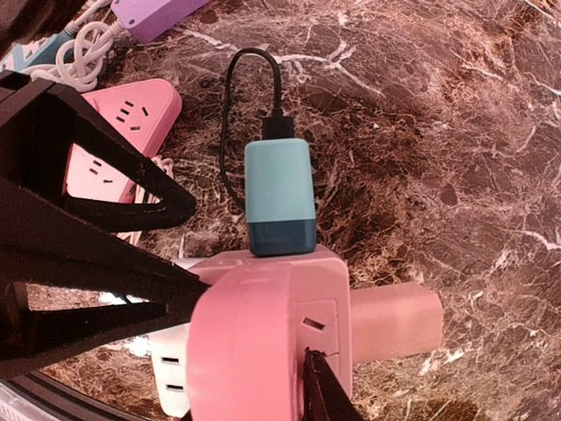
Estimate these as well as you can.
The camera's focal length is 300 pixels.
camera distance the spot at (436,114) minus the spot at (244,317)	14.4 cm.
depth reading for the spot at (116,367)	21.9 cm.
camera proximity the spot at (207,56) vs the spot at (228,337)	The spot at (228,337).
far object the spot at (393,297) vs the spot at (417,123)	The spot at (417,123).
